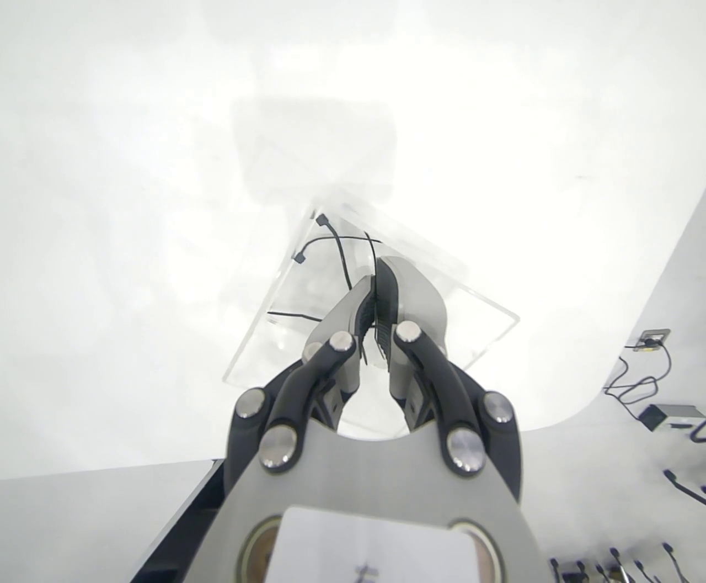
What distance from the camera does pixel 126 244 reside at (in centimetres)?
12.2

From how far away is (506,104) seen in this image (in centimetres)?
10.5

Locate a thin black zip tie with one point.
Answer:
(374,252)

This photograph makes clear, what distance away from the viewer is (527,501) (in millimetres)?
1684

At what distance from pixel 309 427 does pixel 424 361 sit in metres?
0.038

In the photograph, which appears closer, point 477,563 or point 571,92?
point 477,563

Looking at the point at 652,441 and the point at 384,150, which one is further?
the point at 652,441

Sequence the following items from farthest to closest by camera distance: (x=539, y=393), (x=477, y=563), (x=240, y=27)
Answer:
(x=539, y=393) > (x=240, y=27) > (x=477, y=563)

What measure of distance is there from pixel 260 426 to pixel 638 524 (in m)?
3.590

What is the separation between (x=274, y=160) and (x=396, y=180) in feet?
0.183

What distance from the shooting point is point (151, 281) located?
0.433ft

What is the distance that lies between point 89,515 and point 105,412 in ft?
8.371

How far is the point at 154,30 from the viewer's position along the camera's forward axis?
0.289 feet

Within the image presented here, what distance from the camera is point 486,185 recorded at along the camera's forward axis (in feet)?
0.390

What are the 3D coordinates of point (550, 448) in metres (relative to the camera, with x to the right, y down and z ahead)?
(1.028, 1.023, 1.432)

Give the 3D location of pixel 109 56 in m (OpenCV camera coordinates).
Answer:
(-0.099, -0.080, 0.091)

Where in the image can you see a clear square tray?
(485, 301)

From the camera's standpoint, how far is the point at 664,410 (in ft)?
4.201

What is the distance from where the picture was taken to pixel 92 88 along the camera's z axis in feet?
0.310
